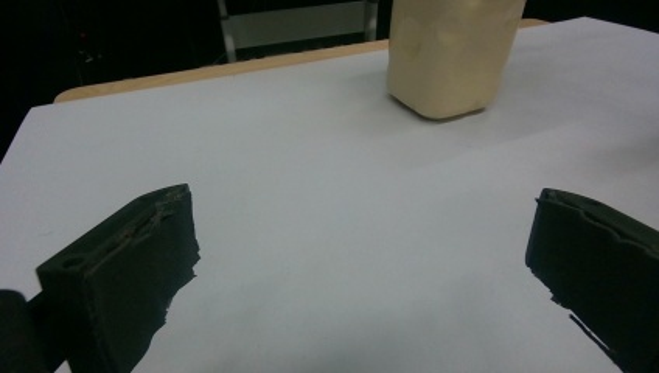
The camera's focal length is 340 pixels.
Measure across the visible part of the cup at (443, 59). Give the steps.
True span ≈ 9.7 cm
Opposite edges: (389, 59), (505, 59)
Span in pixels = 505 - 389 = 116 px
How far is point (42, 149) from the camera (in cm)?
27.3
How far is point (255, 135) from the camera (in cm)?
28.6
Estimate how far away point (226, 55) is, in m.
1.586
